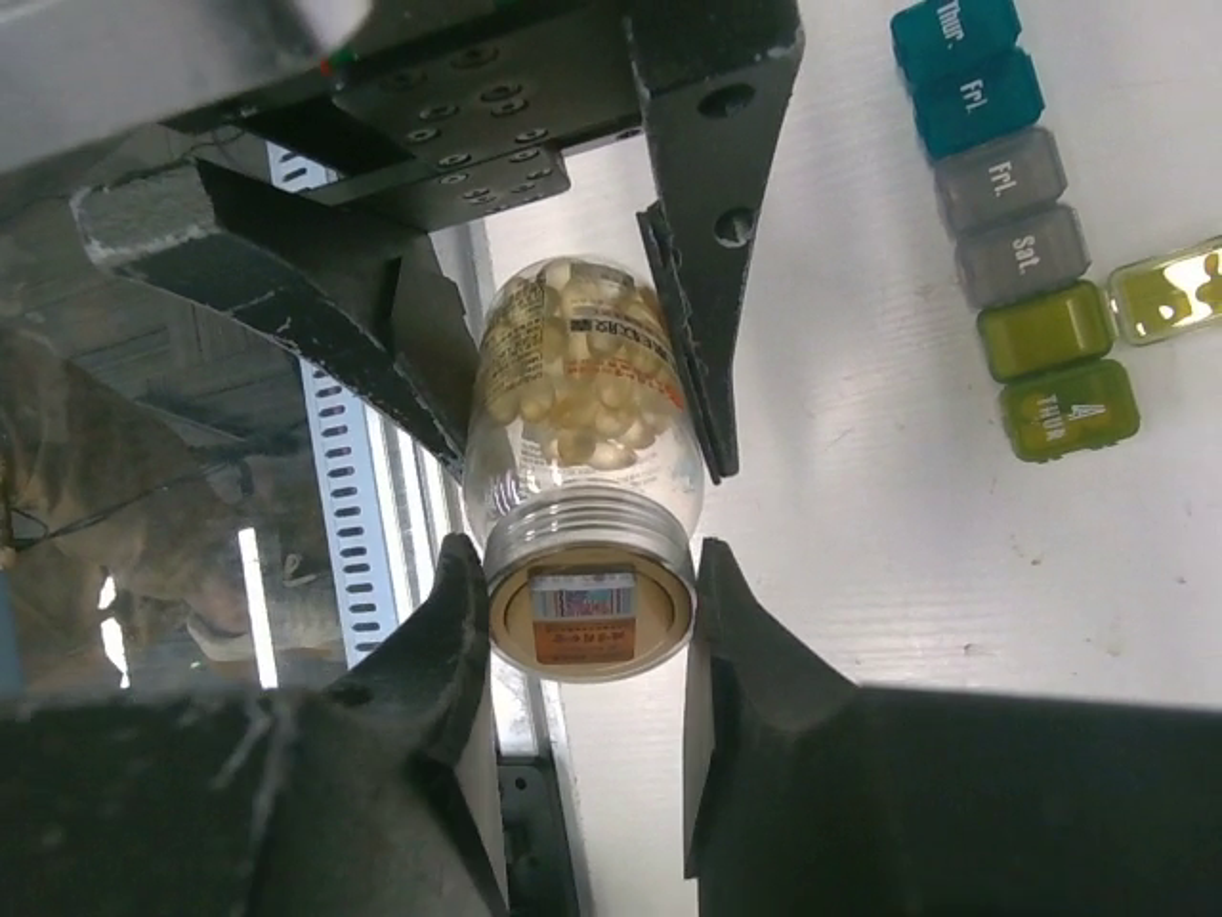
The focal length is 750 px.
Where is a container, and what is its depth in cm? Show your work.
Position in the image: (1011, 251)
Edges: (1010, 223), (1034, 295)
Apparent size = sqrt((1034 - 1010)^2 + (295 - 223)^2) = 76 px
Real size: about 2.7 cm
Distance from the camera = focal length * real size / apparent size = 750 * 2.7 / 76 = 26.6 cm
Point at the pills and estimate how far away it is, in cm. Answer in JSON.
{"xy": [575, 409], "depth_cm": 14.3}
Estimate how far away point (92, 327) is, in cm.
46.9
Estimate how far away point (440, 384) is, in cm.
16.0
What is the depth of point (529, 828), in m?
0.059
